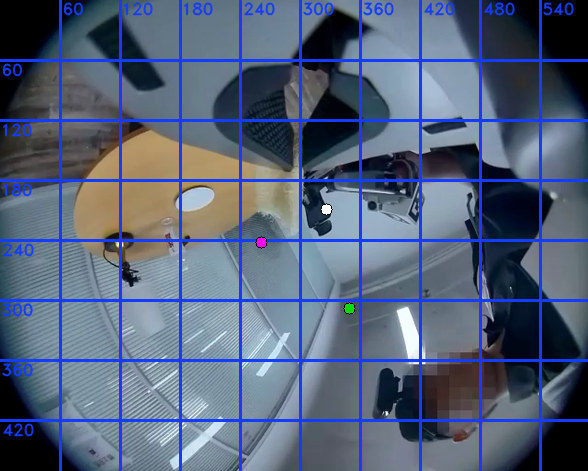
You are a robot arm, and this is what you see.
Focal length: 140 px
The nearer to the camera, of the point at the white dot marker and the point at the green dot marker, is the point at the white dot marker.
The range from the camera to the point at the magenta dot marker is 1.75m.
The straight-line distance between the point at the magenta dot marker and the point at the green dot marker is 2.65m.
